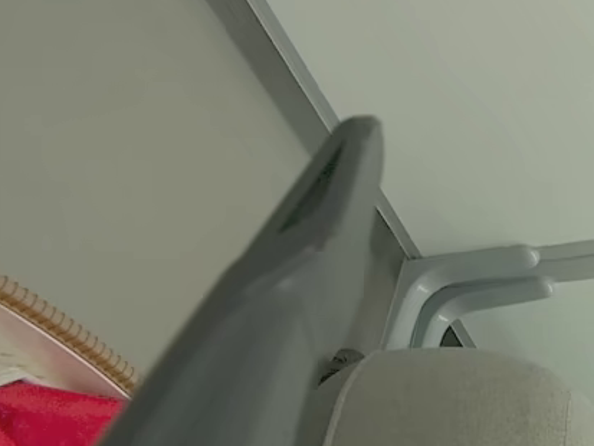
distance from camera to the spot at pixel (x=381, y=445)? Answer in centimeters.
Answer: 65.8 centimeters
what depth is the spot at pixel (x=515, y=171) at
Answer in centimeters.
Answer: 79.4 centimeters
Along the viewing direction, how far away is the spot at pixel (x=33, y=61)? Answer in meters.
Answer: 0.620 meters
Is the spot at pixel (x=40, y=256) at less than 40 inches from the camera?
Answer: yep
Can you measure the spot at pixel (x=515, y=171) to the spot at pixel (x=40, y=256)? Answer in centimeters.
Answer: 47.8 centimeters
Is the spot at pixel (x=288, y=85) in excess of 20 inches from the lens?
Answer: yep
